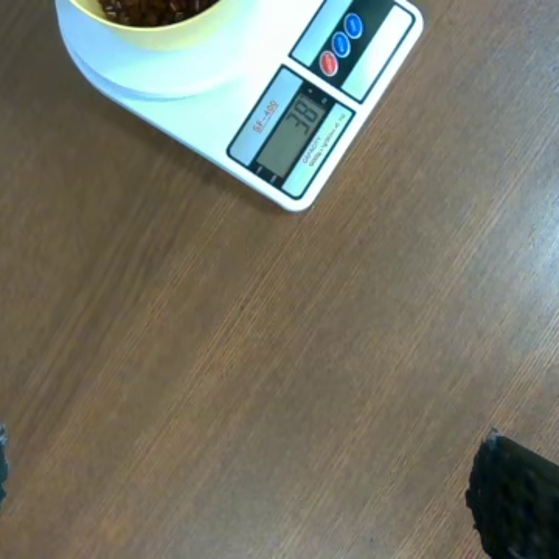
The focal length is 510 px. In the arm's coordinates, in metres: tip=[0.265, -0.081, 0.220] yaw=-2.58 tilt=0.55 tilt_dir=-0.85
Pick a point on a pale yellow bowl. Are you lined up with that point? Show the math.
Pale yellow bowl: at (177, 36)
Spot straight below the gripper: (277, 362)
Error right in the image ~ -0.054 m
Error up in the image ~ 0.182 m
Image right, in the arm's axes = (cos(yaw), sin(yaw)) = (cos(-2.58), sin(-2.58)) = (-0.846, -0.533)
Image up, in the arm's axes = (-sin(yaw), cos(yaw)) = (0.533, -0.846)
Move = error right * image right + error up * image up = -0.054 * (-0.846, -0.533) + 0.182 * (0.533, -0.846) = (0.143, -0.125) m
Target = tip + move = (0.265, -0.081) + (0.143, -0.125) = (0.408, -0.206) m
Length of the move = sqrt(0.143**2 + (-0.125)**2) = 0.190 m
Lined up (within 0.02 m)? 0.190 >= 0.02, so no
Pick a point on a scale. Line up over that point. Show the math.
Scale: at (264, 98)
Spot straight below the gripper: (277, 362)
Error right in the image ~ -0.009 m
Error up in the image ~ 0.165 m
Image right, in the arm's axes = (cos(yaw), sin(yaw)) = (cos(-2.58), sin(-2.58)) = (-0.846, -0.533)
Image up, in the arm's axes = (-sin(yaw), cos(yaw)) = (0.533, -0.846)
Move = error right * image right + error up * image up = -0.009 * (-0.846, -0.533) + 0.165 * (0.533, -0.846) = (0.096, -0.135) m
Target = tip + move = (0.265, -0.081) + (0.096, -0.135) = (0.361, -0.216) m
Length of the move = sqrt(0.096**2 + (-0.135)**2) = 0.166 m
Lined up before moving (within 0.02 m)? 0.166 >= 0.02, so no
